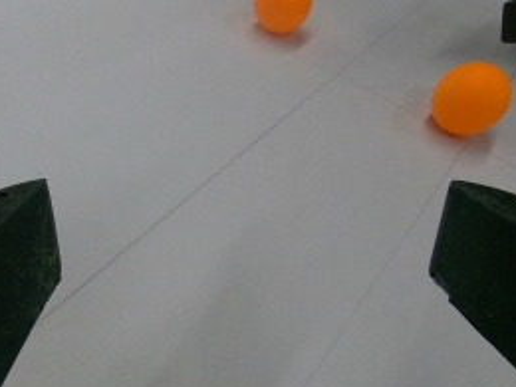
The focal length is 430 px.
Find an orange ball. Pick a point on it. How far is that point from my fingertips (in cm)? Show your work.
Where the fingertips would meet: at (236, 219), depth ≈ 10.8 cm
Orange ball: at (473, 92), depth ≈ 23.3 cm
Ahead = object depth - fingertip depth = 23.3 - 10.8 = 12.5 cm
Right of the fingertips ≈ 13.5 cm
Down from the fingertips ≈ -7.5 cm
Total distance = sqrt(ahead^2 + right^2 + down^2) = sqrt(12.5^2 + 13.5^2 + (-7.5)^2) = 19.9 cm
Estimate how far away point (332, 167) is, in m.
0.232
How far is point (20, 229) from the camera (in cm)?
8.0
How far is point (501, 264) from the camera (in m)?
0.078
